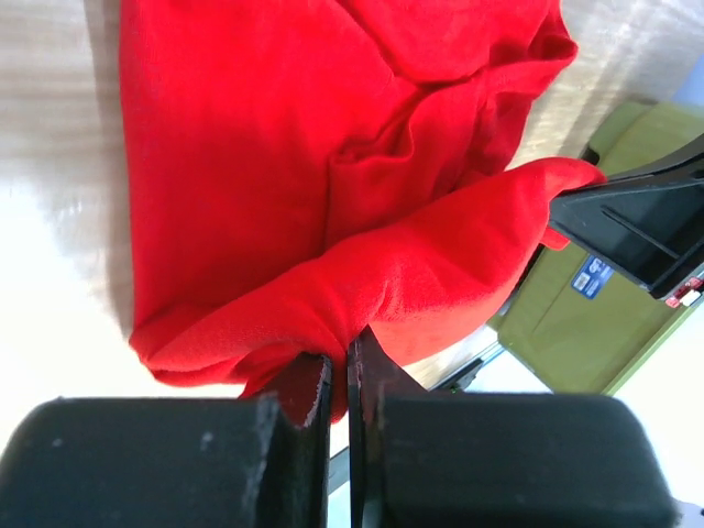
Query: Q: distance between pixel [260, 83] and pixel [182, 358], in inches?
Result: 3.9 inches
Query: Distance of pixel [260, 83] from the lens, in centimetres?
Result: 15.0 centimetres
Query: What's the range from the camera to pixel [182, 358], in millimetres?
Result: 151 millimetres
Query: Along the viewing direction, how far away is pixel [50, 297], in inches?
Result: 5.9 inches
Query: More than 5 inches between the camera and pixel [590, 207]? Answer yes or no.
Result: yes
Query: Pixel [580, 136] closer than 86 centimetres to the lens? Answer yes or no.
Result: yes
